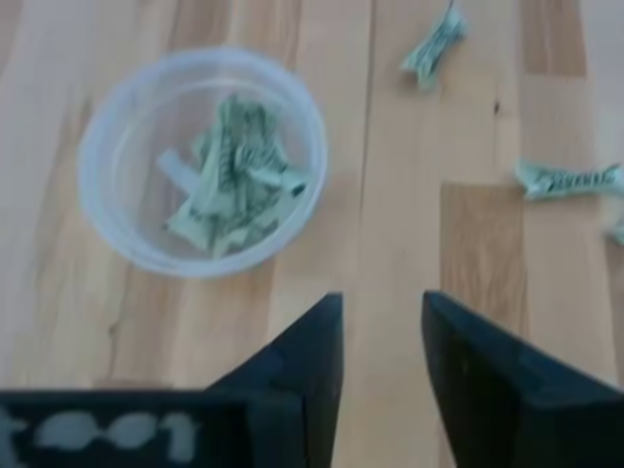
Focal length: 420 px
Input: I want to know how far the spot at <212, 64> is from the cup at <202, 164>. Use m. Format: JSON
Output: {"estimate_m": 0.049}
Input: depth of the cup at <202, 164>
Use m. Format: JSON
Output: {"estimate_m": 0.220}
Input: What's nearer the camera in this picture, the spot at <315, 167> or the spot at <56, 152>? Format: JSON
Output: {"estimate": "spot at <315, 167>"}
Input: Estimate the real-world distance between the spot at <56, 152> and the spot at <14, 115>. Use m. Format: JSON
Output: {"estimate_m": 0.037}
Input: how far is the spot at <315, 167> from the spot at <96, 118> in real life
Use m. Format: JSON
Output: {"estimate_m": 0.100}
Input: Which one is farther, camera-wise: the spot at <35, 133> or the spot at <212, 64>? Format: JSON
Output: {"estimate": "spot at <35, 133>"}
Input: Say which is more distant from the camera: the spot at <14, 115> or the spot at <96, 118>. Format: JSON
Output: {"estimate": "spot at <14, 115>"}
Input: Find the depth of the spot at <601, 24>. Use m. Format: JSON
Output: {"estimate_m": 0.252}
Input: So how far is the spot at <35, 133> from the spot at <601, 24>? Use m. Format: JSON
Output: {"estimate_m": 0.352}
